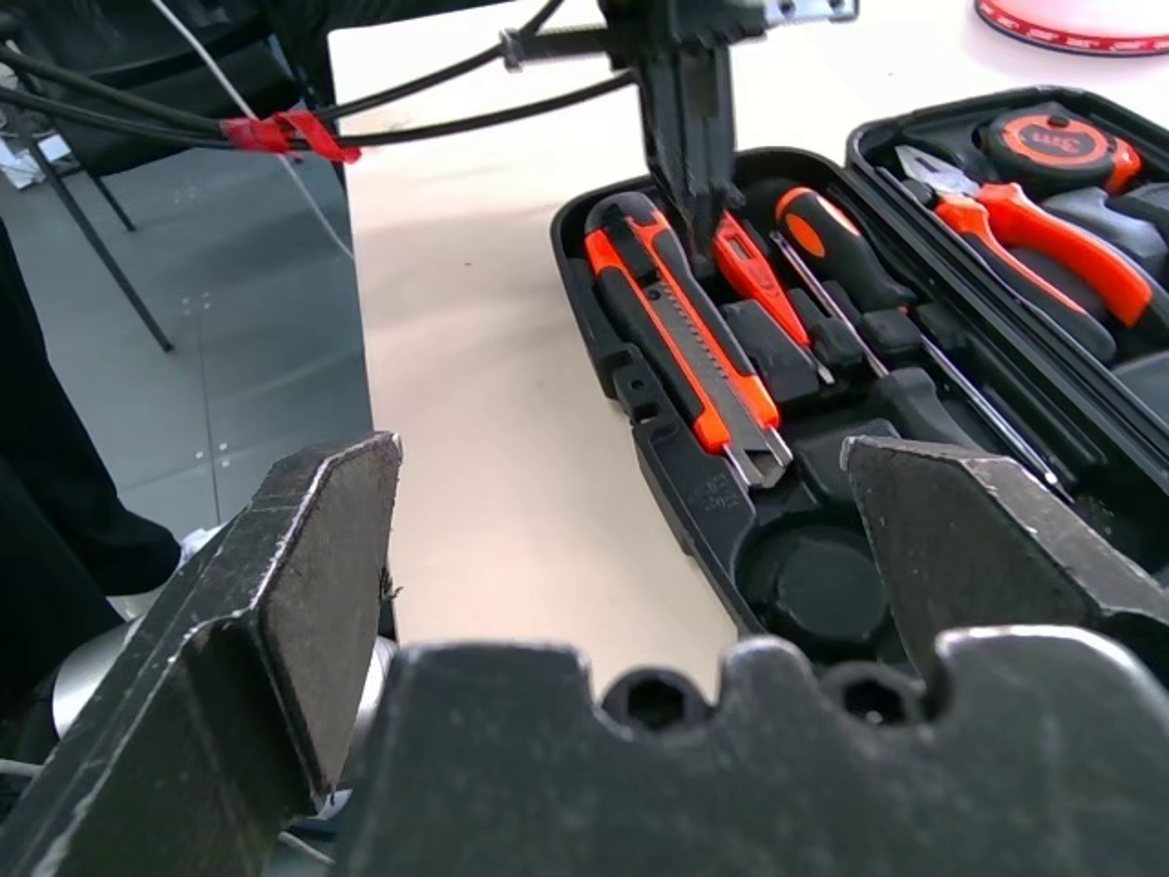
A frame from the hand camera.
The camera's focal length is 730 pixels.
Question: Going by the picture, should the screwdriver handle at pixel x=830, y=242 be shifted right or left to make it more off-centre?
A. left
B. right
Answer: B. right

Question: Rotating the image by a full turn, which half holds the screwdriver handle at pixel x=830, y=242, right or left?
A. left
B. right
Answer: B. right

